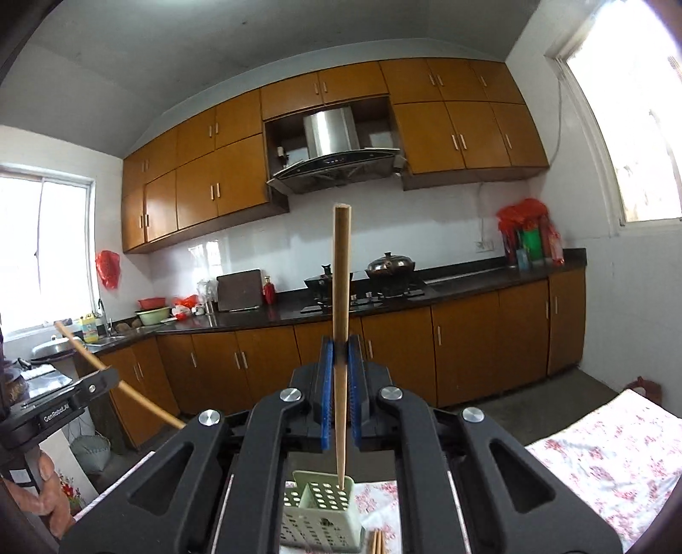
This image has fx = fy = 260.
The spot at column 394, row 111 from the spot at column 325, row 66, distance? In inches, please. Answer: Around 26.6 inches, point to point.
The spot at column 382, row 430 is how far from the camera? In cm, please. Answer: Around 6.8 centimeters.
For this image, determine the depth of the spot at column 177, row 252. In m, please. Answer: I'd say 2.134 meters.
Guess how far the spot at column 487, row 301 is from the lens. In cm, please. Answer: Somewhere near 126.9 centimeters.
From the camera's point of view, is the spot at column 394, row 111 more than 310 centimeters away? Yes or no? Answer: no
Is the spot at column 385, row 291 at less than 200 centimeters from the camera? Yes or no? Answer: yes
